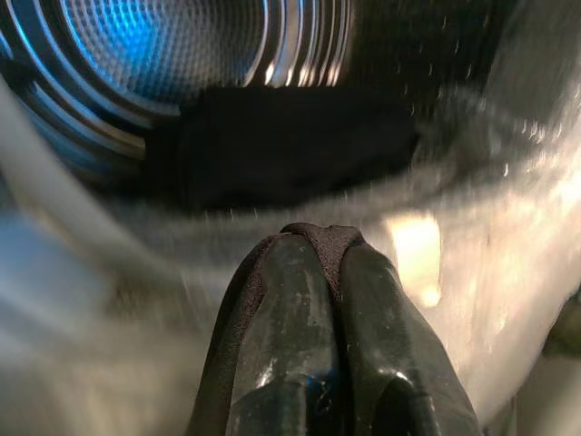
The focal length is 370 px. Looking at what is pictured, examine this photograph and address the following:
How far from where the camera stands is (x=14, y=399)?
0.507 ft

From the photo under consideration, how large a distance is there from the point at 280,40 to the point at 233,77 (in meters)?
0.11

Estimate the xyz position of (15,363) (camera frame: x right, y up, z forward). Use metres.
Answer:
(-0.119, -0.061, 0.152)

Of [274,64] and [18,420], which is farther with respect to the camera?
[274,64]

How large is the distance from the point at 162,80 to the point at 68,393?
0.58 m

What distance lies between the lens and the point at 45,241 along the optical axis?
0.514ft

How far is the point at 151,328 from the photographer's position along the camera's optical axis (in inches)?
6.82

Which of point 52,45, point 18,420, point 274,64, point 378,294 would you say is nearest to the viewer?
point 378,294

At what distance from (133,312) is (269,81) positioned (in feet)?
2.05

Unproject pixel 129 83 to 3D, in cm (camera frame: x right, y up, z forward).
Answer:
(-28.4, 23.0, 60.7)

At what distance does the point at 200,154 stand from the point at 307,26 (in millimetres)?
514

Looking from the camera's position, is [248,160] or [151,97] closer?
[248,160]

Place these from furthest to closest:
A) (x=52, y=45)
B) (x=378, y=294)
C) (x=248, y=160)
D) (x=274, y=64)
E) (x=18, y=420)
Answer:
(x=274, y=64) > (x=52, y=45) > (x=248, y=160) > (x=18, y=420) > (x=378, y=294)

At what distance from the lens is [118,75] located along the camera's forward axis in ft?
1.96

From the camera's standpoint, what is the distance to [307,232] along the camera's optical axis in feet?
0.30

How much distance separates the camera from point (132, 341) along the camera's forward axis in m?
0.17

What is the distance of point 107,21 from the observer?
1.864 ft

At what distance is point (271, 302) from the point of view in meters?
0.07

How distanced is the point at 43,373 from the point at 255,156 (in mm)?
201

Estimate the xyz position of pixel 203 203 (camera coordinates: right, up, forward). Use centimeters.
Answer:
(-7.3, 1.3, 28.2)

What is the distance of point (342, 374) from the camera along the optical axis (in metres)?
0.06

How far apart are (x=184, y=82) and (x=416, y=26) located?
39.8 centimetres
